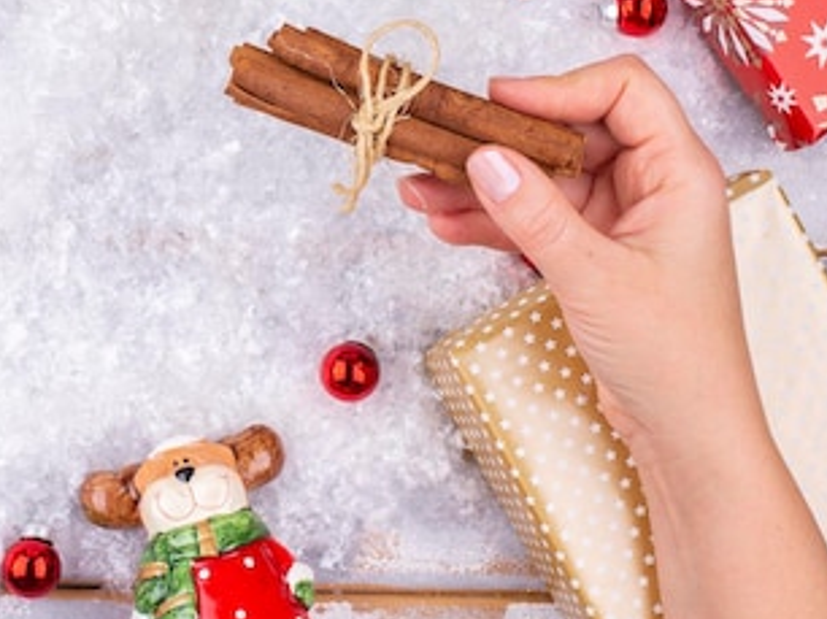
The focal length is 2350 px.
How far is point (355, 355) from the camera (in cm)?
91.0
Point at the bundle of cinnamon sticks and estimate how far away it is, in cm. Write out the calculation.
Location: (420, 128)
Endpoints: (231, 63), (579, 160)
Apparent span = √((579 - 231)² + (160 - 63)²) = 361 px
Physical span ≈ 12.6 cm
Distance from the camera = focal length · physical span / apparent span = 2350 · 12.6 / 361 = 82.0 cm
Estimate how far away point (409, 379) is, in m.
0.92
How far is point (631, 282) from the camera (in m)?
0.80
